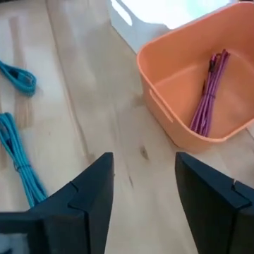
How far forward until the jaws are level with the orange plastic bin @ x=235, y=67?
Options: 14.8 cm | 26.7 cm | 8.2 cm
26.7 cm
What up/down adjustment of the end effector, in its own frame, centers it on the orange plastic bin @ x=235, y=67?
1.6 cm up.
